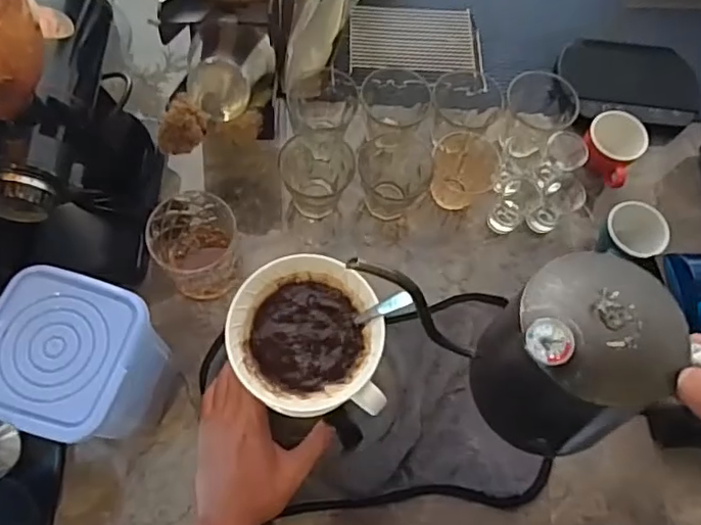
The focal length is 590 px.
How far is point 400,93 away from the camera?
673mm

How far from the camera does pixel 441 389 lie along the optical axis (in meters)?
0.593

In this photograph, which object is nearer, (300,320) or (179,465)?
(300,320)

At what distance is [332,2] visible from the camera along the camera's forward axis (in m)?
0.671

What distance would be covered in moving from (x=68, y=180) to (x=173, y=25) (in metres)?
0.172

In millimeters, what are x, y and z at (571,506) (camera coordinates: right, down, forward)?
(208, 228, 580)

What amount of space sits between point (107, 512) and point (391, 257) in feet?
1.216

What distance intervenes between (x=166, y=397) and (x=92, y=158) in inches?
10.22

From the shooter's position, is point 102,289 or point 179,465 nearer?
point 102,289

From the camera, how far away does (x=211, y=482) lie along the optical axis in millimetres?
538

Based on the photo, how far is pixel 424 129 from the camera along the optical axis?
0.674m

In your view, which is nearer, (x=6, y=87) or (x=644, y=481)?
(x=6, y=87)

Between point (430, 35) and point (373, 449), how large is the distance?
1.591 ft

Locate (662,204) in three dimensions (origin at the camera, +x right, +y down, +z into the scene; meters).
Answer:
(0.376, -0.071, 0.714)

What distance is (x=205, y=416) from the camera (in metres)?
0.559

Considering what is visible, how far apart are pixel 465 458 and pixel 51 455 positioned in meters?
0.391

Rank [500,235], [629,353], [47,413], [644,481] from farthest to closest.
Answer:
[500,235] > [644,481] > [47,413] > [629,353]

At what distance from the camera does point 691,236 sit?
0.705 m

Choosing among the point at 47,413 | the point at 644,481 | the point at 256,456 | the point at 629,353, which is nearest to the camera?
the point at 629,353

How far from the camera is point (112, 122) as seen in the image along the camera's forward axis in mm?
611

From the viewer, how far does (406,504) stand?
0.576m

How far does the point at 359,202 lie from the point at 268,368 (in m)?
0.306

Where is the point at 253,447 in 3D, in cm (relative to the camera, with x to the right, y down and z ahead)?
(-8.5, 16.0, 52.4)
